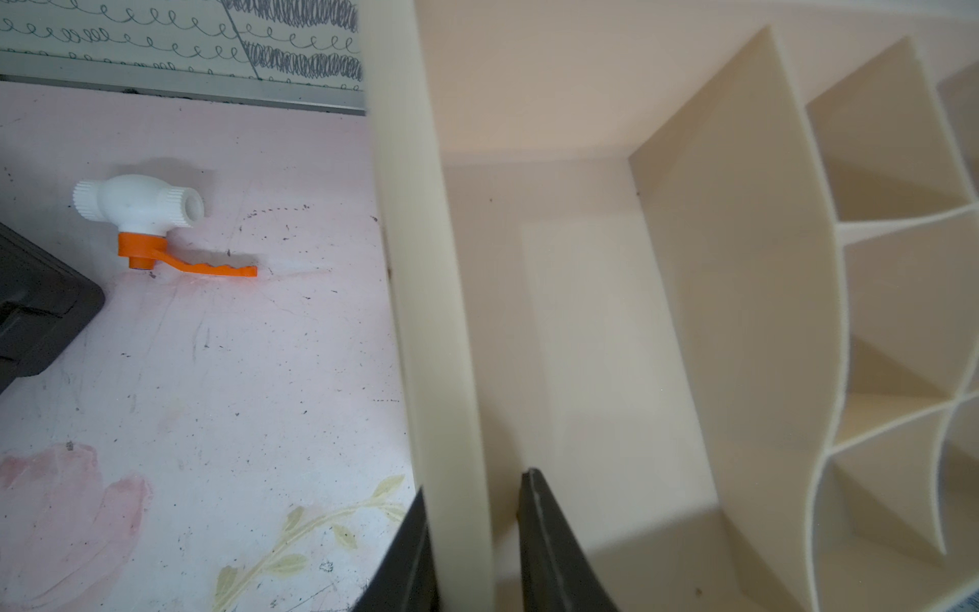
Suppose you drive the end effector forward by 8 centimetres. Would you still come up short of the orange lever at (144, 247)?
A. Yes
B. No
A
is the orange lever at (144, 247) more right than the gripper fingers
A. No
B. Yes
A
